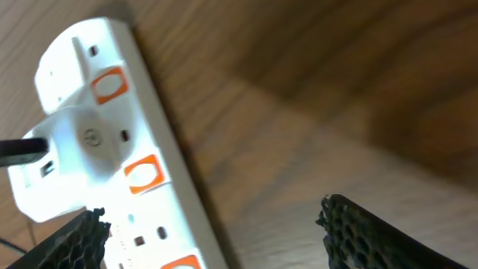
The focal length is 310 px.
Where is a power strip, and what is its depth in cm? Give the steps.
Pixel: (113, 167)
Edges: (21, 210), (177, 146)
Span in the image = sqrt((177 - 21)^2 + (210 - 146)^2) = 169 px
Physical span: about 8.9 cm
Depth = focal length * physical span / span in the image = 310 * 8.9 / 169 = 16.3 cm
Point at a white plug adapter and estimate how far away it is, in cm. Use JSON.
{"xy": [51, 181], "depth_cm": 14.6}
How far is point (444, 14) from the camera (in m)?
0.11
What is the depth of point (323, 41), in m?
0.13
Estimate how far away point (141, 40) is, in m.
0.19
